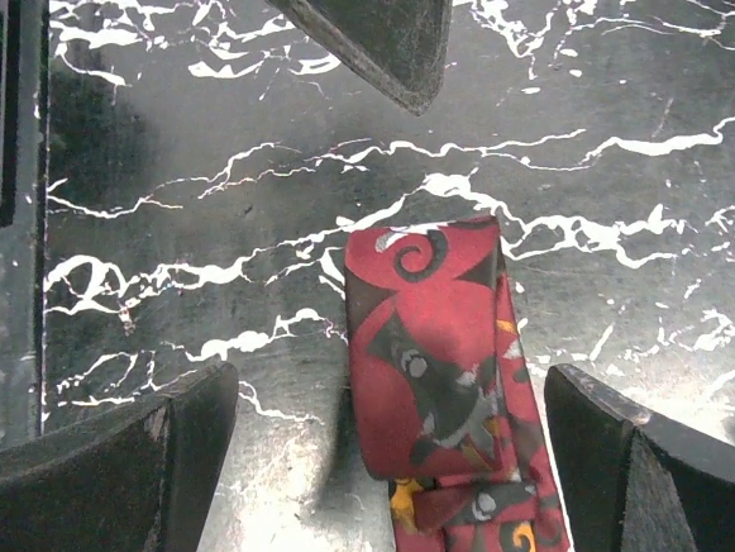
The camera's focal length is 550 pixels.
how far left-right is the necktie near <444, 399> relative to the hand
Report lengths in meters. right 0.017 m
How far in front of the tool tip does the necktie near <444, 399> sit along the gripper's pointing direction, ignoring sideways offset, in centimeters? 0.8 cm
